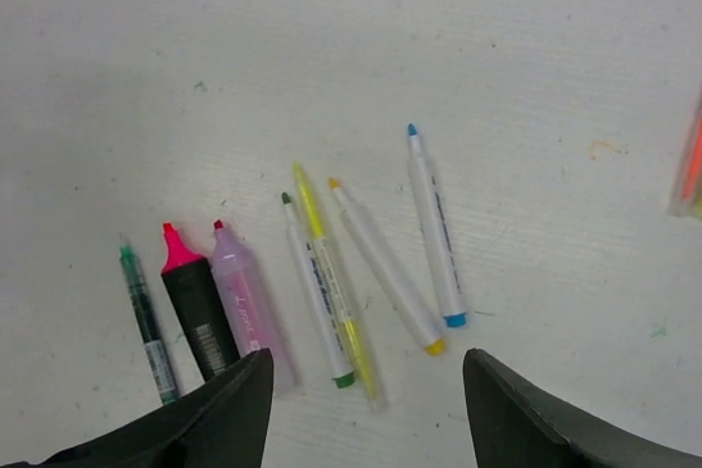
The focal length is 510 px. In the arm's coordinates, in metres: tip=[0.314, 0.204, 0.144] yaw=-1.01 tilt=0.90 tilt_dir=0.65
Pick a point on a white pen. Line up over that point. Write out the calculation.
White pen: at (420, 321)
Where the gripper would land: (396, 319)
Offset right in the picture ~ 0.013 m
Offset up in the picture ~ -0.001 m
Picture right, in the arm's axes = (cos(yaw), sin(yaw)) = (cos(-1.01), sin(-1.01)) = (0.532, -0.847)
Picture up, in the arm's axes = (-sin(yaw), cos(yaw)) = (0.847, 0.532)
Move = offset right * picture right + offset up * picture up = 0.013 * (0.532, -0.847) + (-0.001) * (0.847, 0.532) = (0.006, -0.012) m
Target = tip + move = (0.314, 0.204) + (0.006, -0.012) = (0.320, 0.192) m
Distance to move = sqrt(0.006**2 + (-0.012)**2) = 0.013 m
Lined up already (within 0.02 m)? 0.013 < 0.02, so yes
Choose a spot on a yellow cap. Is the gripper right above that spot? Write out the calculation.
Yellow cap: at (436, 349)
Where the gripper would land: (396, 319)
Offset right in the picture ~ 0.022 m
Offset up in the picture ~ -0.016 m
Picture right, in the arm's axes = (cos(yaw), sin(yaw)) = (cos(-1.01), sin(-1.01)) = (0.532, -0.847)
Picture up, in the arm's axes = (-sin(yaw), cos(yaw)) = (0.847, 0.532)
Move = offset right * picture right + offset up * picture up = 0.022 * (0.532, -0.847) + (-0.016) * (0.847, 0.532) = (-0.002, -0.027) m
Target = tip + move = (0.314, 0.204) + (-0.002, -0.027) = (0.312, 0.177) m
Distance to move = sqrt((-0.002)**2 + (-0.027)**2) = 0.027 m
Lined up (within 0.02 m)? 0.027 >= 0.02, so no
